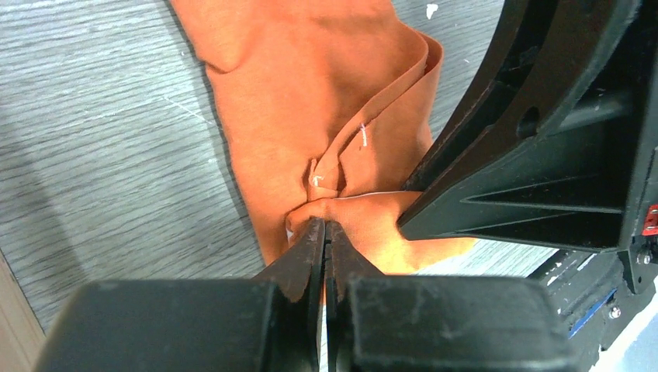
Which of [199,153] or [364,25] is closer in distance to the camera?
[199,153]

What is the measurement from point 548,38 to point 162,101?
12.9cm

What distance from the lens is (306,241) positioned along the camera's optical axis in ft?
0.379

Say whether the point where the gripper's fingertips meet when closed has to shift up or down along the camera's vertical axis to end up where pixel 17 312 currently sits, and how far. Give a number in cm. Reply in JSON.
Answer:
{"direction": "down", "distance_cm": 2.4}

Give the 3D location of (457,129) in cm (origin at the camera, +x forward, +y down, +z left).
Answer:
(13.2, -2.3, -5.1)

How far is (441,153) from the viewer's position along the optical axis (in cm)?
14.0

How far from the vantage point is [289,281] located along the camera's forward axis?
8.1 cm

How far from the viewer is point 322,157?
146 millimetres

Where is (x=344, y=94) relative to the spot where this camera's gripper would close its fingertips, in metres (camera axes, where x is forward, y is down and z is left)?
(0.009, -0.062, -0.010)

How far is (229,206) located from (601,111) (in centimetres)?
12.9

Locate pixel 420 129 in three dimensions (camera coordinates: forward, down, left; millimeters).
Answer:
(163, -29, -45)

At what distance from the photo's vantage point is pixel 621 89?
81 millimetres

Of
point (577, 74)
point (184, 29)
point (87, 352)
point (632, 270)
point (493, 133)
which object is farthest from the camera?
point (632, 270)

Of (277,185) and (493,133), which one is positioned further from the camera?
(277,185)

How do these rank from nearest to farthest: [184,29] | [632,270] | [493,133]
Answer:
[493,133] → [184,29] → [632,270]

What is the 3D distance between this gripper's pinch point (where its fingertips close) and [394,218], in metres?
0.032

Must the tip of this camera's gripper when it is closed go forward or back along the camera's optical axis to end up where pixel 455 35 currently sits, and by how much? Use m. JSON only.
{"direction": "forward", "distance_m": 0.047}

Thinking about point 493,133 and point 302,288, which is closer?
point 302,288

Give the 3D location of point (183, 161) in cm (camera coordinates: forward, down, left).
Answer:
(13.4, -1.1, 5.8)

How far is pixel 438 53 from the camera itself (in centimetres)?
16.9

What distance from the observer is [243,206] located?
14.6cm

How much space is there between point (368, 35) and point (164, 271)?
5.57 inches

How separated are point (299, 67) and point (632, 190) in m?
0.126

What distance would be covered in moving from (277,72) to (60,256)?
0.107 meters

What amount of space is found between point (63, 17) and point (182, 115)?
4.8 cm

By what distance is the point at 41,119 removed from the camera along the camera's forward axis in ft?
0.371

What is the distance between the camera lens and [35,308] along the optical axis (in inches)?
4.53
